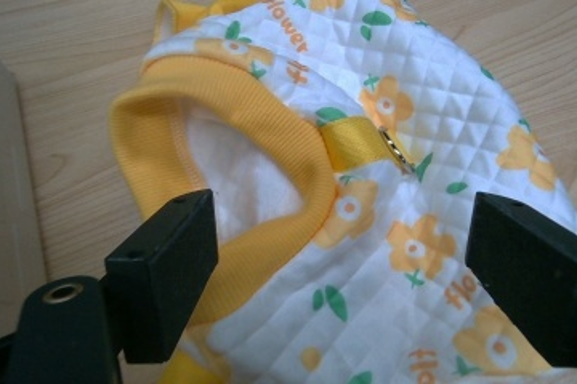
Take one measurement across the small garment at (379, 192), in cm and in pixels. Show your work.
Physical size: about 15.9 cm
Edge pixels: (133, 192), (564, 192)
Size in pixels = 564 - 133 = 431 px
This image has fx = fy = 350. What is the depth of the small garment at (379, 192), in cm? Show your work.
Distance from the camera = focal length * physical size / size in pixels = 350 * 15.9 / 431 = 12.9 cm
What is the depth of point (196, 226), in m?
0.083
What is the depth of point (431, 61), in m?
0.150
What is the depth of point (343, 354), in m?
0.112
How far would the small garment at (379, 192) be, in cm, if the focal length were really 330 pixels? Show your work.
Distance from the camera = focal length * physical size / size in pixels = 330 * 15.9 / 431 = 12.2 cm
